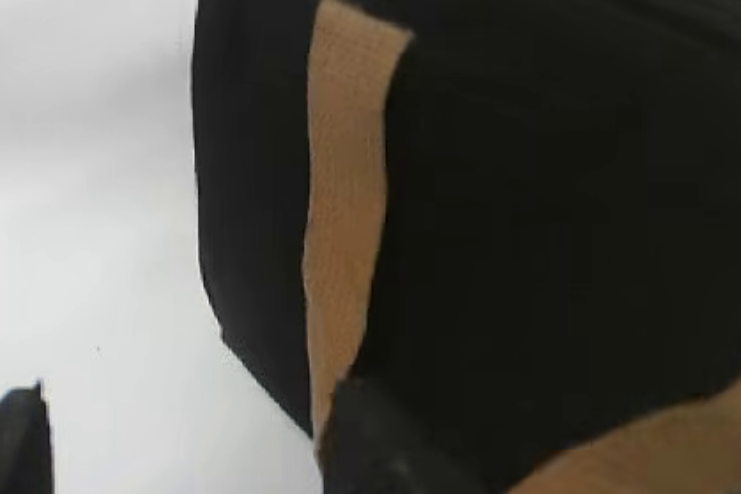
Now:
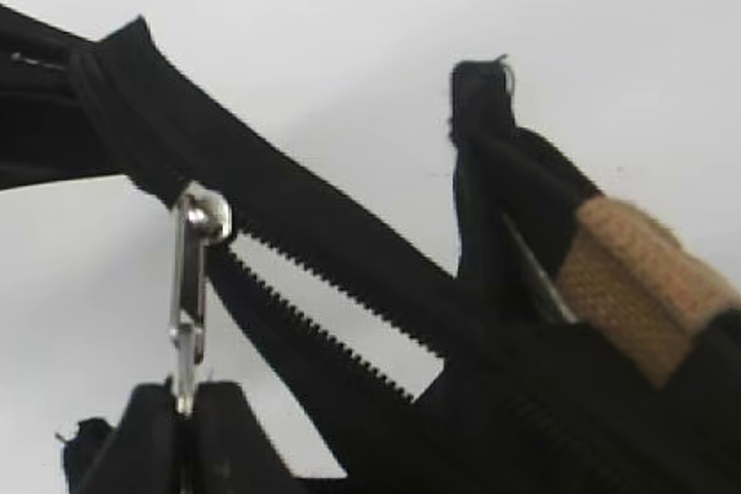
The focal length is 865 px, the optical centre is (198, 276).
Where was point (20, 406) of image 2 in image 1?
[54, 167]
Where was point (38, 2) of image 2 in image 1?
out of view
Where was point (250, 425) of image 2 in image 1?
on the gripper
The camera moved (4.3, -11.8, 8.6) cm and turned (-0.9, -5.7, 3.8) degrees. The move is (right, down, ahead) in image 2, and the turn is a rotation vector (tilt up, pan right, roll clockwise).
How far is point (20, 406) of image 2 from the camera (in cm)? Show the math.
Same point in image 1: (54, 167)
Lens distortion: small
Corrected for the turn = (54, 167) rotated by (0.9, 5.7, -3.8) degrees = (134, 161)
Parallax in y = 161 - 406 = -245 px
Pixels from centre = 161 - 276 = -115 px
Depth = (focal length · move down - pixels from centre · move ahead) / parallax = (865 · (-11.8) - (-115) · 8.6) / (-245) = (-10207 - (-989)) / (-245) = -9218 / (-245) = 37.6 cm
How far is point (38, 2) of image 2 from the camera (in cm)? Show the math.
Same point in image 1: out of view, so can't triangulate
Depth by eye ≈ 49.7 cm
